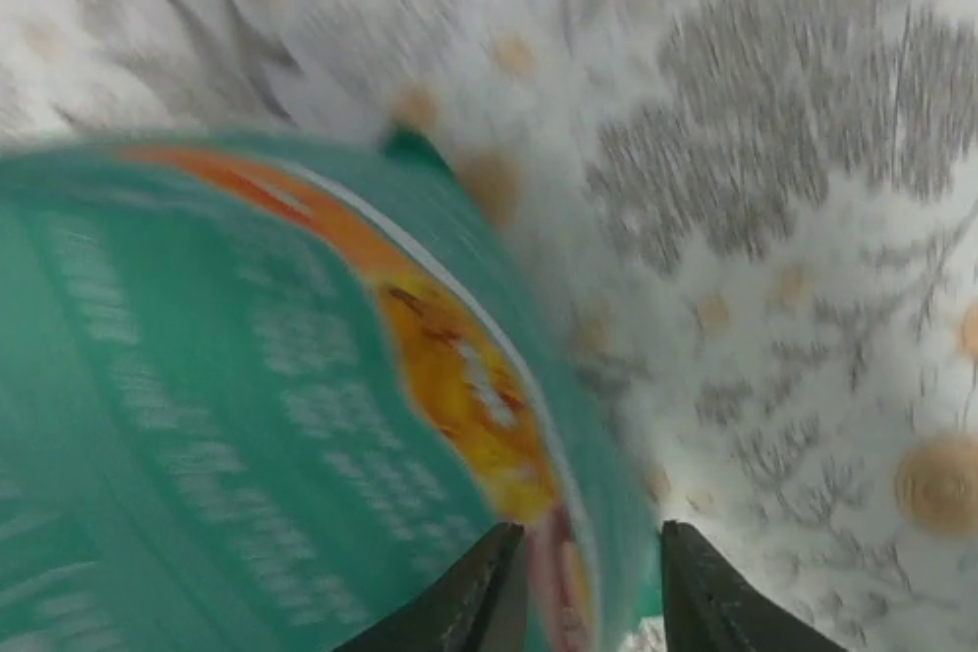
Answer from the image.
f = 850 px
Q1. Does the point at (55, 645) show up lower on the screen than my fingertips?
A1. yes

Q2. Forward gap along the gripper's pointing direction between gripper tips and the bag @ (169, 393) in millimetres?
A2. 9

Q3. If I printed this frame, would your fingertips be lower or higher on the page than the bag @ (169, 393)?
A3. lower

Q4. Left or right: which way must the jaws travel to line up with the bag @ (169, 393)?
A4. left

